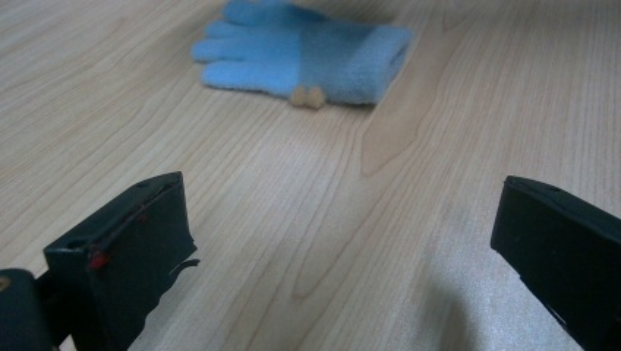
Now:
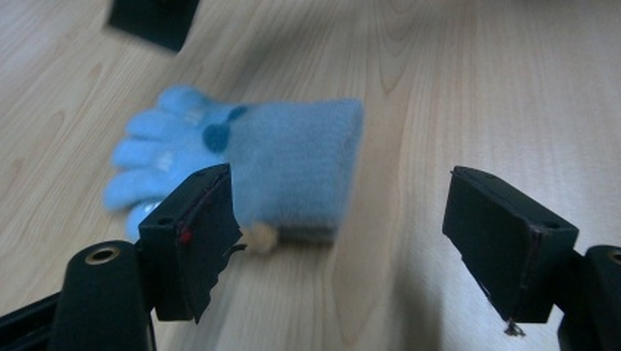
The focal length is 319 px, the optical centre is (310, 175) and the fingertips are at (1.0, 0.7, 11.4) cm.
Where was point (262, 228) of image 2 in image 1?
[317, 91]
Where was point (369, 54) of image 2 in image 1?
[437, 2]
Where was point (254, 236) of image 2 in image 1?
[308, 95]
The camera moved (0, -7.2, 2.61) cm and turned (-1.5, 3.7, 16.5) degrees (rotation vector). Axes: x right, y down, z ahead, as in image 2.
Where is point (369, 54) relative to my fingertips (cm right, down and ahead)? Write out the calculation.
Match in image 1: (437, 2)
Lens distortion: small
Without the rotation = (437, 2) rotated by (1.5, -3.7, -16.5) degrees = (361, -32)
Parallax in y = -32 - 54 = -86 px
Pixels from centre = -32 - 175 = -207 px
Depth = (focal length × move down - pixels from centre × move ahead) / parallax = (319 × (-7.2) - (-207) × 2.61) / (-86) = (-2296.8 - (-540.27)) / (-86) = -1756.53 / (-86) = 20.4 cm
Right of the camera = (x - centre x) × depth / focal length = (369 - 310) × 20.4 / 319 = 3.8 cm
Down from the camera = (y - centre y) × depth / focal length = (54 - 175) × 20.4 / 319 = -7.7 cm
From the fingertips = (right, down, depth) - fingertips = (3.8, -7.7, 20.4) - (1.0, 0.7, 11.4) = (2.8, -8.4, 9.0) cm
Between the fingers? no
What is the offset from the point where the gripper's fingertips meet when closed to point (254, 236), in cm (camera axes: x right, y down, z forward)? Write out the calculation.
Match in image 1: (308, 95)
Lens distortion: small
Without the rotation = (308, 95) rotated by (1.5, -3.7, -16.5) degrees = (263, 93)
Parallax in y = 93 - 236 = -143 px
Pixels from centre = 93 - 175 = -82 px
Depth = (focal length × move down - pixels from centre × move ahead) / parallax = (319 × (-7.2) - (-82) × 2.61) / (-143) = (-2296.8 - (-214.02)) / (-143) = -2082.78 / (-143) = 14.6 cm
Right of the camera = (x - centre x) × depth / focal length = (254 - 310) × 14.6 / 319 = -2.6 cm
Down from the camera = (y - centre y) × depth / focal length = (236 - 175) × 14.6 / 319 = 2.8 cm
From the fingertips = (right, down, depth) - fingertips = (-2.6, 2.8, 14.6) - (1.0, 0.7, 11.4) = (-3.6, 2.1, 3.2) cm
Between the fingers? no
